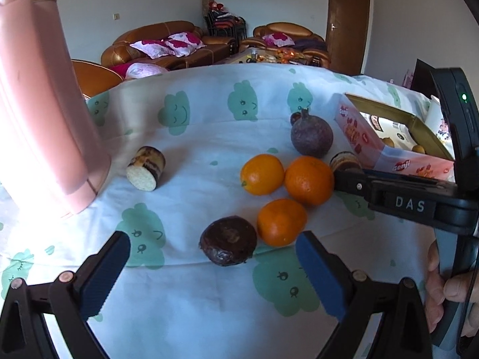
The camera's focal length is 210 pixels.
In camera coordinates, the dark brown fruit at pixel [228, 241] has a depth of 5.0 in.
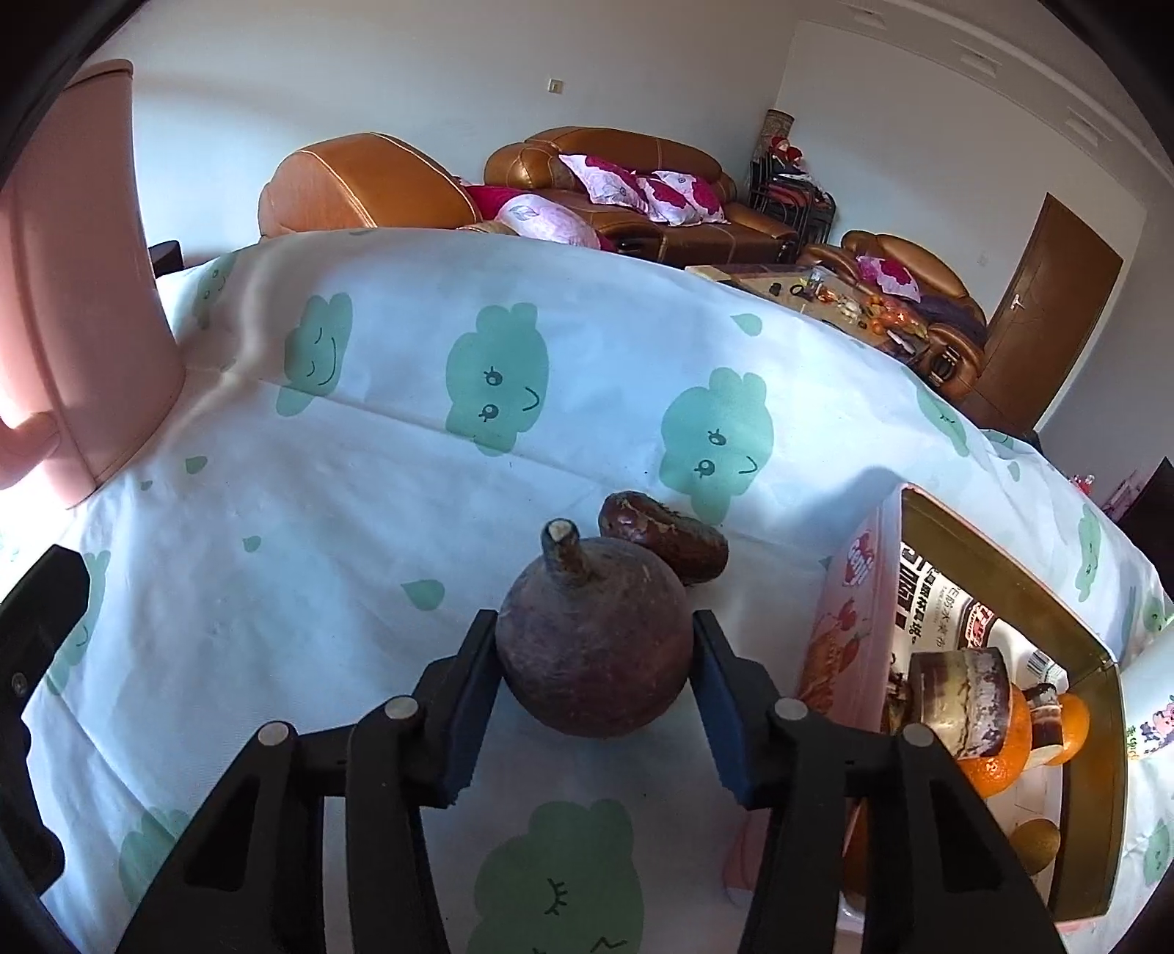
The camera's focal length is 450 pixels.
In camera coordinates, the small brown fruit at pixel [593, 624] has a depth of 3.6 in.
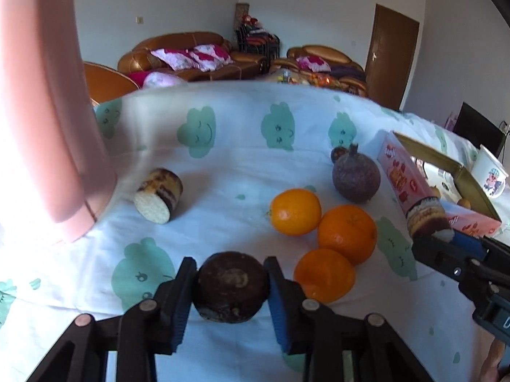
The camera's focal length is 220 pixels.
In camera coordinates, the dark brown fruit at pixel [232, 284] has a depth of 3.8 in.
